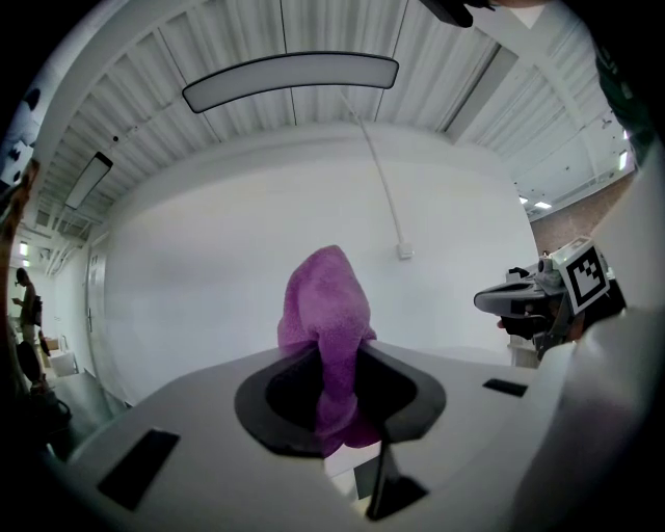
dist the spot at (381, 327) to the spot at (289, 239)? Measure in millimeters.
713 mm
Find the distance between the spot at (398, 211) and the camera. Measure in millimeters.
935 mm
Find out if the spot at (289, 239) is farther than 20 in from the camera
yes
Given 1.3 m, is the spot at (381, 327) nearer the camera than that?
yes
